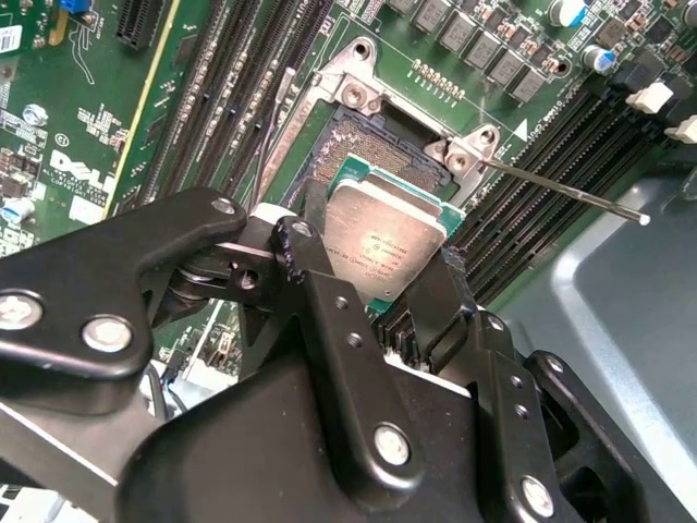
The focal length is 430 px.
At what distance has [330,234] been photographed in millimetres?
144

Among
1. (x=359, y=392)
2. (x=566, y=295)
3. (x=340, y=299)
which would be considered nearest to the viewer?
(x=359, y=392)

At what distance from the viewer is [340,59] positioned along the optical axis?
0.482 ft

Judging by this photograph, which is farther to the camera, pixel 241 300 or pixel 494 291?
pixel 494 291

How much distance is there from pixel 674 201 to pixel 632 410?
81 millimetres

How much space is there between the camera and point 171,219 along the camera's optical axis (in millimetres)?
92

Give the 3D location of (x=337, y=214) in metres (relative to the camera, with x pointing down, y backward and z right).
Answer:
(-0.015, -0.139, -0.003)

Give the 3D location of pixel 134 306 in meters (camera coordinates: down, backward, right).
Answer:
(0.007, -0.068, -0.034)

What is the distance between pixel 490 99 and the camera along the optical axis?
154mm

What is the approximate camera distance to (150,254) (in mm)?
80

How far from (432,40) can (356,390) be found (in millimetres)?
124

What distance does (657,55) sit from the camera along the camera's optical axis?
14.5cm

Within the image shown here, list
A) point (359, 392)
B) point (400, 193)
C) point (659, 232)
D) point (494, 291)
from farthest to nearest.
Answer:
1. point (494, 291)
2. point (659, 232)
3. point (400, 193)
4. point (359, 392)

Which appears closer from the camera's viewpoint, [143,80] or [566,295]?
[143,80]

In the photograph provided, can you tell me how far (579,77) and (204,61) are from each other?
13.1 cm

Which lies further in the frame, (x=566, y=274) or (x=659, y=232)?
(x=566, y=274)

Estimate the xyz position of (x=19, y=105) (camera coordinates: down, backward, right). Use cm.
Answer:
(-5.7, -15.9, -12.2)

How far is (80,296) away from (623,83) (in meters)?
0.156

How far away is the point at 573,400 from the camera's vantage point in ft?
0.337

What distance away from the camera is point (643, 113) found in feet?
0.467

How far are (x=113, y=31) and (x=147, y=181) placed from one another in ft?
0.174

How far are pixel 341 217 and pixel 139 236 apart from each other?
2.74 inches

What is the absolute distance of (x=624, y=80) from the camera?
13.2cm
